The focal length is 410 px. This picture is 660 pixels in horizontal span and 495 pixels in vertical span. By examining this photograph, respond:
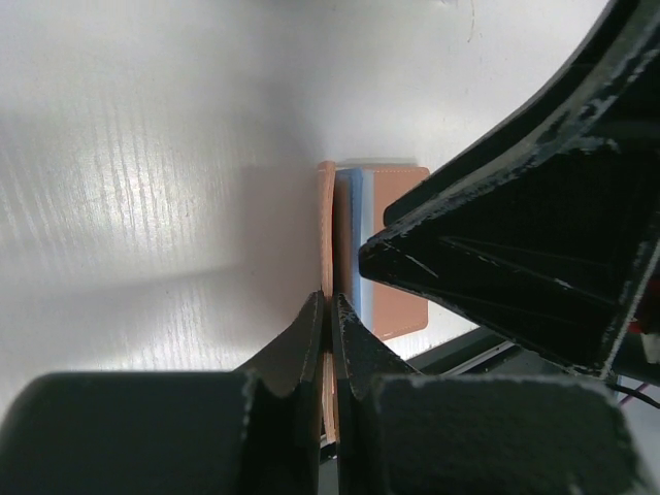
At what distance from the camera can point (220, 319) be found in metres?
0.185

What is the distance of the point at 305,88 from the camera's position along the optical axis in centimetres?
19.5

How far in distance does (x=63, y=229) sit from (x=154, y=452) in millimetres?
146

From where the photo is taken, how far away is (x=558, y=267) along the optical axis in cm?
10.3

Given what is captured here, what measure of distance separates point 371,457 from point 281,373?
0.042 meters

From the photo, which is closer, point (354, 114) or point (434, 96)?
point (354, 114)

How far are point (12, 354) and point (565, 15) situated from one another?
422 mm

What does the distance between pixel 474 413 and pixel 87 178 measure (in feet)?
0.525

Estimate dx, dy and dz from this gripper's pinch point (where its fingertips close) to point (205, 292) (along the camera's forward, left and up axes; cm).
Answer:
(3.0, 5.5, 0.0)

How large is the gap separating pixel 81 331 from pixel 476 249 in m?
0.146

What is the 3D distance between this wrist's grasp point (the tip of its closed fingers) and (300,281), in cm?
6.0

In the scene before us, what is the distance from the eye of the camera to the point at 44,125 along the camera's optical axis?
139mm

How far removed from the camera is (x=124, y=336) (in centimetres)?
16.3

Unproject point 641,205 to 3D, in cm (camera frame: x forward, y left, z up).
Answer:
(8.8, -6.8, 1.1)

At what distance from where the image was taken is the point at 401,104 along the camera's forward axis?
232 millimetres

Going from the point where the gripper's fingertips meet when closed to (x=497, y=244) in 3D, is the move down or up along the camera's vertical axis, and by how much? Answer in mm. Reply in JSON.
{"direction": "up", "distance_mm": 20}

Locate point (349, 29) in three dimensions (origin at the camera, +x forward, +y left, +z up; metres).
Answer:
(0.205, -0.008, 0.115)

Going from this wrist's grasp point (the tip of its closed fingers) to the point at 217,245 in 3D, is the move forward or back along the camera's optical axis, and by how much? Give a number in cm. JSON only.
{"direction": "forward", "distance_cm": 3.0}

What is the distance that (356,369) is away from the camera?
79mm

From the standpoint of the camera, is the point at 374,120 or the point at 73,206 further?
the point at 374,120

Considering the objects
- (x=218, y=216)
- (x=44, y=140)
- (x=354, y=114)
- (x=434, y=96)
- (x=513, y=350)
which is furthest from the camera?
(x=513, y=350)

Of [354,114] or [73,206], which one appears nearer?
[73,206]

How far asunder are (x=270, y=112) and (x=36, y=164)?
0.310 feet

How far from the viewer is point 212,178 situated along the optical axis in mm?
175

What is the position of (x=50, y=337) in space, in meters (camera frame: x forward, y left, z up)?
(0.148, 0.105, -0.031)

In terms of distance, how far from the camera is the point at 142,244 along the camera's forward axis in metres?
0.162

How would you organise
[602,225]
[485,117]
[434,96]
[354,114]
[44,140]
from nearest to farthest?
[602,225], [44,140], [354,114], [434,96], [485,117]
